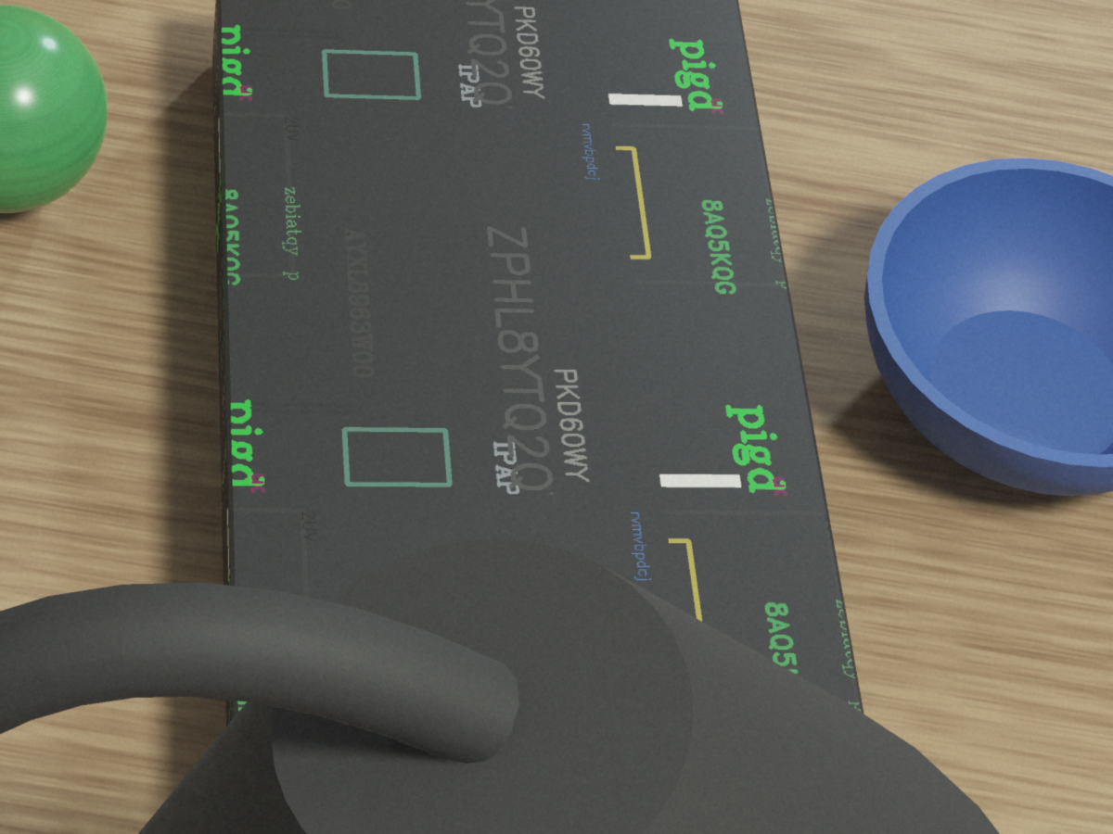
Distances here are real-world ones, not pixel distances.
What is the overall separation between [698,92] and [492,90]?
0.044 meters

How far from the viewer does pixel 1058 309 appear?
614mm

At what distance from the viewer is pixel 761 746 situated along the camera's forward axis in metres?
0.280

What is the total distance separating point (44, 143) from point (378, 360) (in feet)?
0.272

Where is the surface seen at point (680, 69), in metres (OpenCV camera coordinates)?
(0.027, -0.075, 0.613)

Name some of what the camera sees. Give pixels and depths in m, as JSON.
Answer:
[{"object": "bowl", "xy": [1003, 320], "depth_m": 0.612}]

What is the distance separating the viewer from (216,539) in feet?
1.824

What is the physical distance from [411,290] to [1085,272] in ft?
0.493

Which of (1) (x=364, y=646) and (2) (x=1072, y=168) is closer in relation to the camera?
(1) (x=364, y=646)

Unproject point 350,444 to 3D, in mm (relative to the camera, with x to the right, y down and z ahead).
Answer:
(-39, 5, 541)

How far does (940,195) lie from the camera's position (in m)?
0.598

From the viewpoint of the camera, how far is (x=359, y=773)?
26.7 cm

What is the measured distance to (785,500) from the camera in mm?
546

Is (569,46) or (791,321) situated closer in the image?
(791,321)

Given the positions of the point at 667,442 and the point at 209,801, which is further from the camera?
the point at 667,442

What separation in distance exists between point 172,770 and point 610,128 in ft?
0.551

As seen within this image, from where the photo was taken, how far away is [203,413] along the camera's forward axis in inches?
22.59

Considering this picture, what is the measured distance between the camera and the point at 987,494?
0.588m
